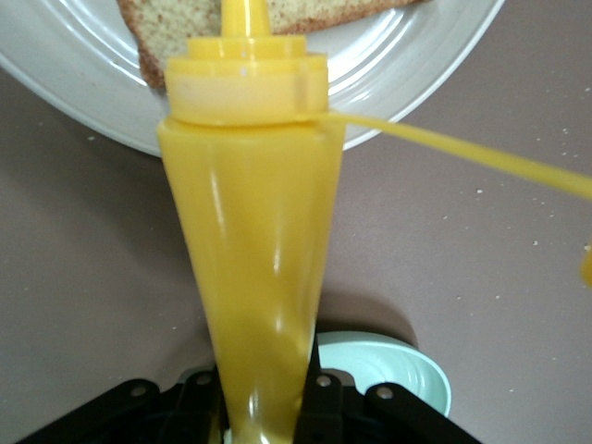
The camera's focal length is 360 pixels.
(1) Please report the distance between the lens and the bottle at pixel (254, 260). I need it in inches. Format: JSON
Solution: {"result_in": 3.2}
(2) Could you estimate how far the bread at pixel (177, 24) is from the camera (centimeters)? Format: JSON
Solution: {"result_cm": 11.9}
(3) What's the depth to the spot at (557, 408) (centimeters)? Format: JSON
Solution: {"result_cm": 36.2}
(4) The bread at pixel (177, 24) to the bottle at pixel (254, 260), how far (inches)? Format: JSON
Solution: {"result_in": 3.5}
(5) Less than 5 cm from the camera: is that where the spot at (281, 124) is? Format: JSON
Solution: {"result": false}
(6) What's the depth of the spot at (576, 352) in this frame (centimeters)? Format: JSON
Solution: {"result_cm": 31.9}
